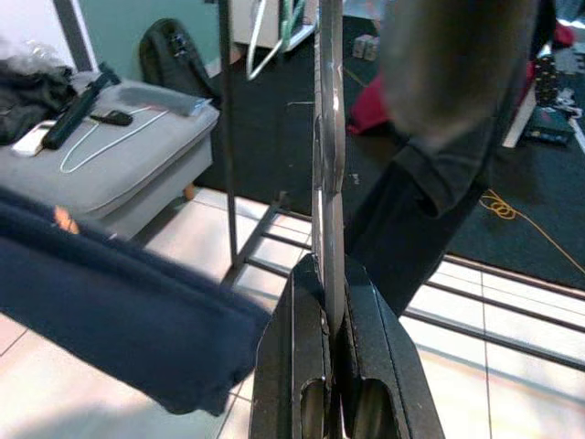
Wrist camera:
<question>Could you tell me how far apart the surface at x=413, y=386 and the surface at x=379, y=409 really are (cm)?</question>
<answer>Approximately 0.7 centimeters</answer>
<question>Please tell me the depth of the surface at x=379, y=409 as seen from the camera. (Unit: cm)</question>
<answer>Approximately 6.6 centimeters</answer>
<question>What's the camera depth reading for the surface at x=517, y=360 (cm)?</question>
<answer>Approximately 90.3 centimeters</answer>
